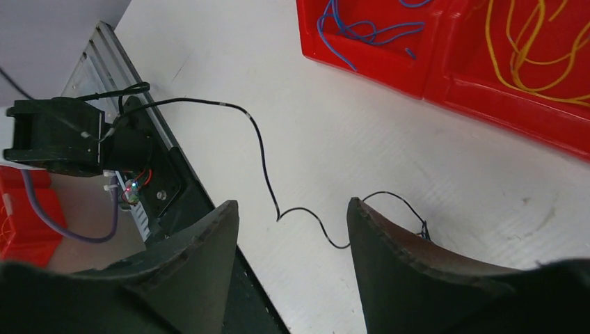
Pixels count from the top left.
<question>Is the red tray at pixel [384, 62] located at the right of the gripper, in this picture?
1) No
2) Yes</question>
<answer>2) Yes</answer>
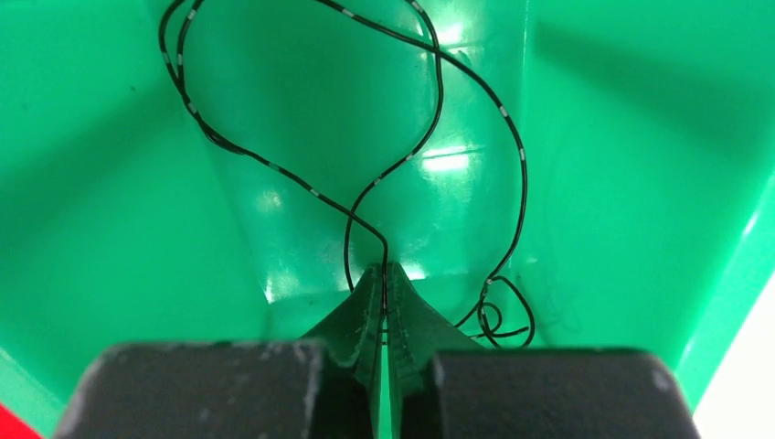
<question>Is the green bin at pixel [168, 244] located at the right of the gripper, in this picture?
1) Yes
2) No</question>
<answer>2) No</answer>
